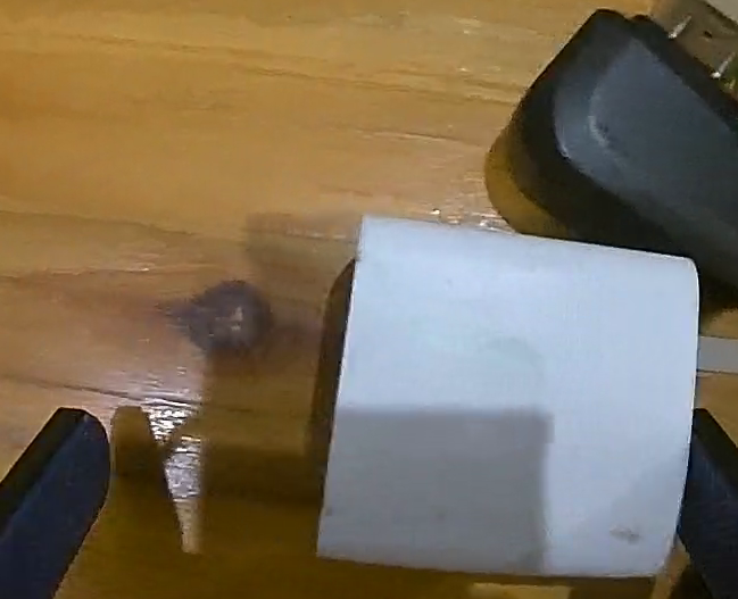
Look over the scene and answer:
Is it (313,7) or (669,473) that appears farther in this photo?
(313,7)

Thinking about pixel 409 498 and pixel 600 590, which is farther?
pixel 600 590

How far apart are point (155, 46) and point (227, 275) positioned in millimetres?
53

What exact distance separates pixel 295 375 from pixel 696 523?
0.243 ft

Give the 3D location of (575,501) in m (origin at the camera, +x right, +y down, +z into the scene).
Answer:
(0.030, 0.030, 0.095)

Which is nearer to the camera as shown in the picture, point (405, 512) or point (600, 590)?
point (405, 512)

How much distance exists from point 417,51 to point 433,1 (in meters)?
0.013

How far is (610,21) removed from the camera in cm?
11.6

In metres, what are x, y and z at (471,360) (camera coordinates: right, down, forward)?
(0.014, 0.009, 0.098)

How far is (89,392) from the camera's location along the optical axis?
0.408 ft

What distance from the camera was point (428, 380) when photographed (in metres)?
0.097

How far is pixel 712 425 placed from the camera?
10.0cm

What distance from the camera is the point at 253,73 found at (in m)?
0.136

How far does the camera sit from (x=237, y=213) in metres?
0.131

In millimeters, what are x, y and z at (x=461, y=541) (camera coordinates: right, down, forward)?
(13, 34, 94)

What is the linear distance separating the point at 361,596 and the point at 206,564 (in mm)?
29

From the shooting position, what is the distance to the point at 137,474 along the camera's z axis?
12.3cm

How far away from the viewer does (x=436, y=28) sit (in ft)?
0.459

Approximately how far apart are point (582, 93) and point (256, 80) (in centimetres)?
6.5

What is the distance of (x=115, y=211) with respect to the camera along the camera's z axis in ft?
0.427

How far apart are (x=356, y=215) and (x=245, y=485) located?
55mm
